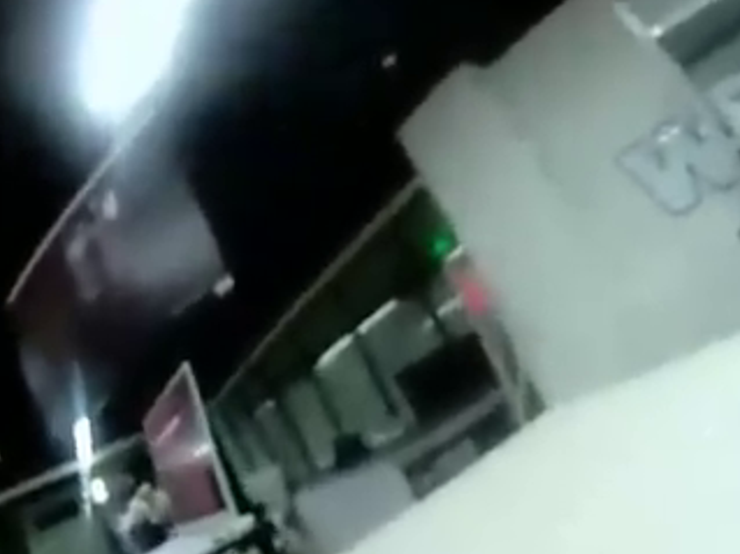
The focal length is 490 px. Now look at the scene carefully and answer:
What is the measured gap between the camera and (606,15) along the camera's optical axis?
2.404 meters

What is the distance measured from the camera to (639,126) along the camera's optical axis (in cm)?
245.0

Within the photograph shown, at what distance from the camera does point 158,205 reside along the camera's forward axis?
29.56 inches

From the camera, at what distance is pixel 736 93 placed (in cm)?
152.9

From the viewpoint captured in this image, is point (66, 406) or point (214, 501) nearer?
point (214, 501)

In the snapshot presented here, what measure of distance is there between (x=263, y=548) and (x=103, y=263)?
62.0cm

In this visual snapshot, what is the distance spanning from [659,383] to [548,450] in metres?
0.262

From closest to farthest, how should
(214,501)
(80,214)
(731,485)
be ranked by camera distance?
(731,485), (214,501), (80,214)

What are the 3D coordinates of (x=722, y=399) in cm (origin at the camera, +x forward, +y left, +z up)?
(51.0, -47.0, -13.5)

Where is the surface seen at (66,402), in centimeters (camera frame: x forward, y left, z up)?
(85.2, 63.9, -22.6)

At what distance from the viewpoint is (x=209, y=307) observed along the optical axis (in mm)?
714

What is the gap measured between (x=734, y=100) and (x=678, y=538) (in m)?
2.058

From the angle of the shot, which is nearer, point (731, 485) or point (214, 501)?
point (731, 485)

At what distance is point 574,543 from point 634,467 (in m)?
0.160

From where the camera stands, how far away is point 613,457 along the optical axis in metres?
0.563

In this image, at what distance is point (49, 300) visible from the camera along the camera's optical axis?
85.6 centimetres

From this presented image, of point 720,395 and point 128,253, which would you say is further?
point 128,253

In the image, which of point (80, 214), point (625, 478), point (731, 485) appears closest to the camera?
point (731, 485)

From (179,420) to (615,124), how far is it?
281.5 cm

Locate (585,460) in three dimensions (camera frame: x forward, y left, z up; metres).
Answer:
(0.628, -0.320, -0.257)

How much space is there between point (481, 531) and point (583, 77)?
2907 mm

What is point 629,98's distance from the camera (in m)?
2.447

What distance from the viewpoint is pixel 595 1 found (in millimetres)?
2434
